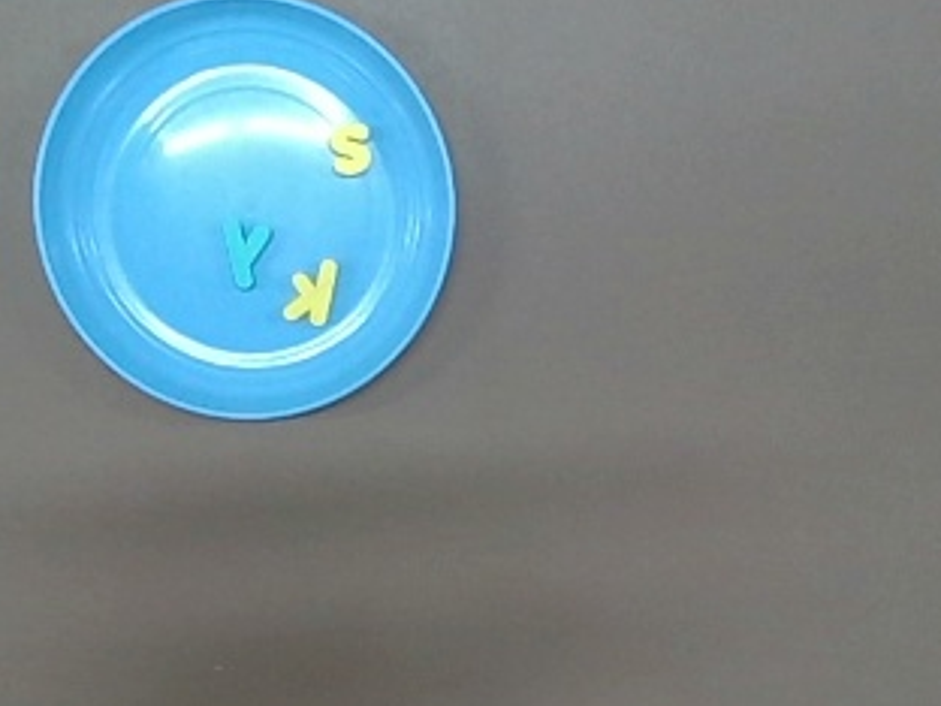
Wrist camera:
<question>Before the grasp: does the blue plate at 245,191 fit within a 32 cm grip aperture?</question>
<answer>yes</answer>
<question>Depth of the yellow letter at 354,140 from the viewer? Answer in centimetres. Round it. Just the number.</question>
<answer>56</answer>
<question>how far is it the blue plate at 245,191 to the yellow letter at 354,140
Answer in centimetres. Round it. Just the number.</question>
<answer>6</answer>
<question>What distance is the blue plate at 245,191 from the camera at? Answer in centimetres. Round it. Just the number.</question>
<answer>56</answer>
